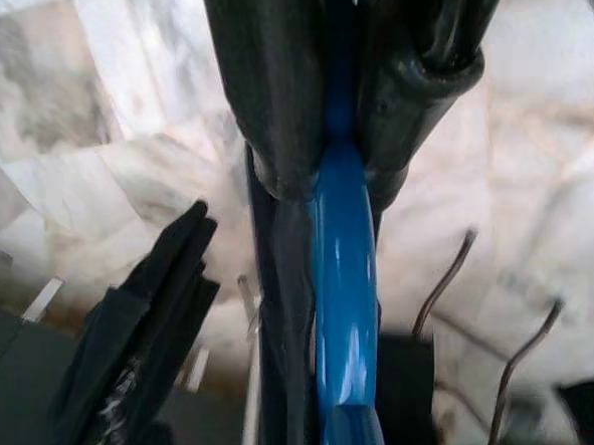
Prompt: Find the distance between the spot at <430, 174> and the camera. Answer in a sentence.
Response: Looking through the camera, the spot at <430, 174> is about 0.942 m away.

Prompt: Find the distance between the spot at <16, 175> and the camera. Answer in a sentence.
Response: Looking through the camera, the spot at <16, 175> is about 1.096 m away.

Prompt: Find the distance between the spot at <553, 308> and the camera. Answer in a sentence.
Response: Looking through the camera, the spot at <553, 308> is about 1.172 m away.

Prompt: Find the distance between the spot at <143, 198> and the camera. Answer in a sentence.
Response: Looking through the camera, the spot at <143, 198> is about 1.096 m away.

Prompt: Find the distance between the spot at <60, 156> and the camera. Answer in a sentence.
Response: Looking through the camera, the spot at <60, 156> is about 1.034 m away.

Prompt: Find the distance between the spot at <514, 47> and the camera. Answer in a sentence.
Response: Looking through the camera, the spot at <514, 47> is about 0.748 m away.

